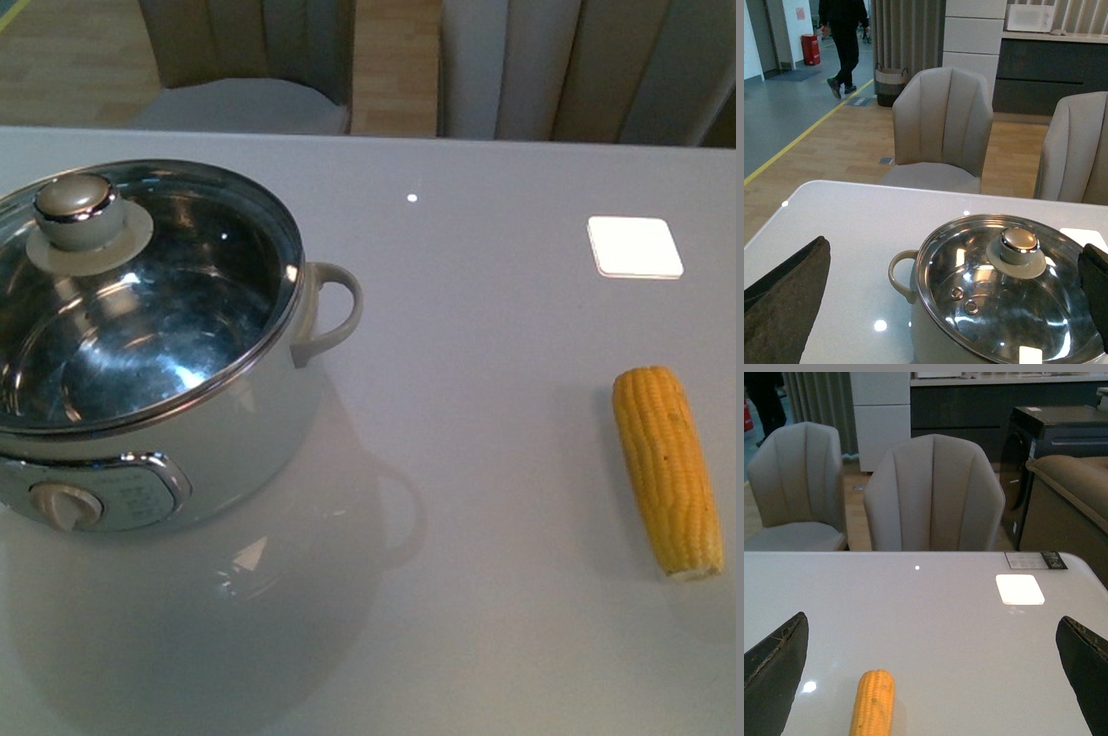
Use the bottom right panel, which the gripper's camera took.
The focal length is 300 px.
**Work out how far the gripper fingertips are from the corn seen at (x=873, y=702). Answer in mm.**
318

